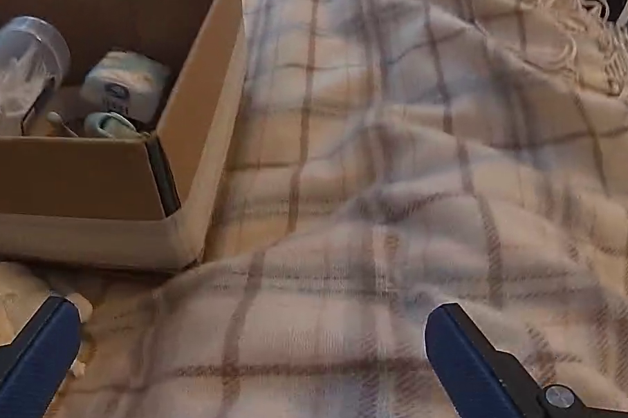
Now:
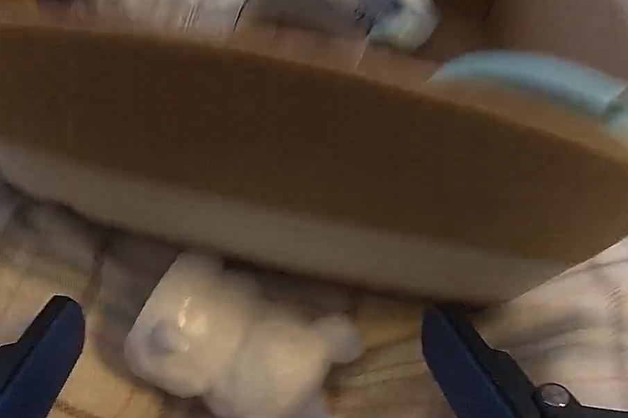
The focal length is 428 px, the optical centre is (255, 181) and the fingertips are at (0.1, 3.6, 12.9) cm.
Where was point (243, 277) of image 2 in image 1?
[37, 272]
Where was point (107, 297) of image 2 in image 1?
out of view
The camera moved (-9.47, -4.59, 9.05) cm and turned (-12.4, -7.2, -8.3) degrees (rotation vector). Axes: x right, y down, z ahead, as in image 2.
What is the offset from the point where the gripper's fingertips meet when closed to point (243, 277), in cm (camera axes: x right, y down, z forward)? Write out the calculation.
In image 1: (37, 272)
Lens distortion: too large to triangulate
Estimated depth: about 13.8 cm
Right of the camera = (x - centre x) * depth / focal length = (243 - 255) * 13.8 / 428 = -0.4 cm
Down from the camera = (y - centre y) * depth / focal length = (277 - 181) * 13.8 / 428 = 3.1 cm
From the fingertips = (right, down, depth) - fingertips = (-0.4, 3.1, 13.8) - (0.1, 3.6, 12.9) = (-0.5, -0.5, 0.9) cm
Would closing now pinch that exact spot? maybe
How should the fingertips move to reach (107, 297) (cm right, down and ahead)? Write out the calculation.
In image 1: out of view, so can't triangulate
Estimated depth: about 14.7 cm
Right of the camera: about -5.4 cm
Down from the camera: about 4.3 cm
From the fingertips = (right, down, depth) - fingertips = (-5.4, 4.3, 14.7) - (0.1, 3.6, 12.9) = (-5.5, 0.7, 1.8) cm
Would closing now pinch that exact spot? no
